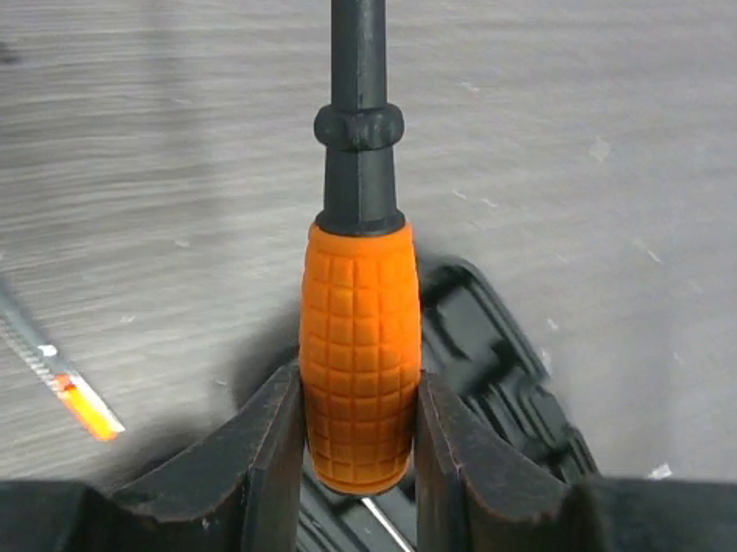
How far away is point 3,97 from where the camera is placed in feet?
0.806

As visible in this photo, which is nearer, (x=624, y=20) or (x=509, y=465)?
(x=509, y=465)

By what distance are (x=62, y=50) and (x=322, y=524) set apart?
24.4 centimetres

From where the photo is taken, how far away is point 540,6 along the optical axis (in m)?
0.351

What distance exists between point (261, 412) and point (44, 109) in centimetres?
20.6

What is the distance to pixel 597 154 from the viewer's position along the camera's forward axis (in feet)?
1.256

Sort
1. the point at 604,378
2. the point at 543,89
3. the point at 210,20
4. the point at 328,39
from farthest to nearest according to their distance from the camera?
the point at 604,378 > the point at 543,89 > the point at 328,39 > the point at 210,20

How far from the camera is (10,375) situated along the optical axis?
10.09 inches

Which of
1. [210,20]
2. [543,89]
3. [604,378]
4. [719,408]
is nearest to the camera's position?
[210,20]

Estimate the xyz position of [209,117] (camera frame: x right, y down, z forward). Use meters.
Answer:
(-0.073, -0.072, 0.281)

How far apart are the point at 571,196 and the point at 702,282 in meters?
0.142

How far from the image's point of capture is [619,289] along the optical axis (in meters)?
0.405

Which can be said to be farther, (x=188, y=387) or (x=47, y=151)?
(x=188, y=387)

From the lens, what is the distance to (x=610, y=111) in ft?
1.257

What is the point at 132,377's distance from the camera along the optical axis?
27.8 cm

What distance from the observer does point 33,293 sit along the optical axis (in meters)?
0.257

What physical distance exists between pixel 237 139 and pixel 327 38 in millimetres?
67

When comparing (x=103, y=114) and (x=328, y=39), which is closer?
(x=103, y=114)

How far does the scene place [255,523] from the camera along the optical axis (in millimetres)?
69

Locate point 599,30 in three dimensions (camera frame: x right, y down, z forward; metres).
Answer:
(0.138, -0.146, 0.372)

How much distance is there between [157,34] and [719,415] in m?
0.468

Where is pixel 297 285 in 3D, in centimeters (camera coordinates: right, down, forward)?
(-3.6, 0.5, 30.8)

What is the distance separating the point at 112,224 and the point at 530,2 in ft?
0.835
